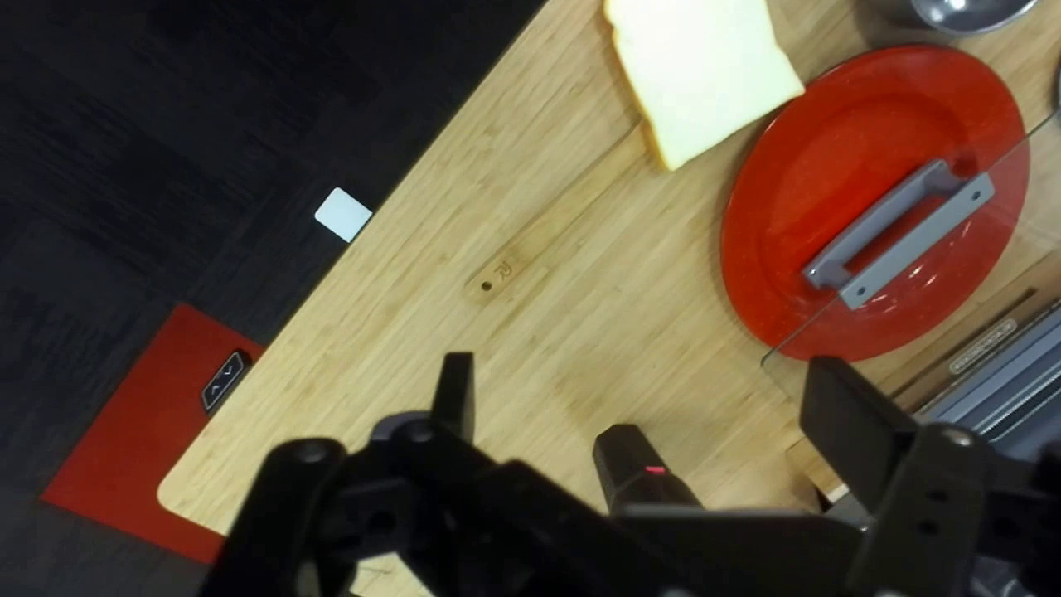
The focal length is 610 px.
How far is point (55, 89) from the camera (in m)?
1.10
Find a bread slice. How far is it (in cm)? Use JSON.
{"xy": [705, 60], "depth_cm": 41.6}
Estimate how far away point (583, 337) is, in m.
0.51
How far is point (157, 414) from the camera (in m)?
1.40
